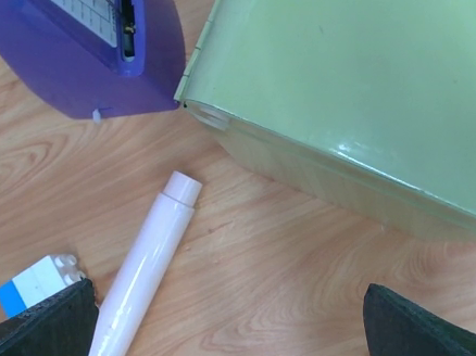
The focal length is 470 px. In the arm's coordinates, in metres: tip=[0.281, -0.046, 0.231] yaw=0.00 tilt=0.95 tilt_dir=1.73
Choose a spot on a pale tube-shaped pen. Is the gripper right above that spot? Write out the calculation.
Pale tube-shaped pen: at (137, 281)
Where the gripper would land: (288, 272)
Gap right in the image ~ -0.113 m
Gap up in the image ~ -0.009 m
Image right, in the arm's axes = (cos(yaw), sin(yaw)) = (cos(0.00), sin(0.00)) = (1.000, 0.000)
Image up, in the arm's axes = (-sin(yaw), cos(yaw)) = (0.000, 1.000)
Move = gap right * image right + gap up * image up = -0.113 * (1.000, 0.000) + (-0.009) * (0.000, 1.000) = (-0.113, -0.009) m
Goal = tip + move = (0.281, -0.046) + (-0.113, -0.009) = (0.168, -0.055) m
Distance to move = sqrt((-0.113)**2 + (-0.009)**2) = 0.113 m
Lined up (within 0.02 m)? 0.113 >= 0.02, so no
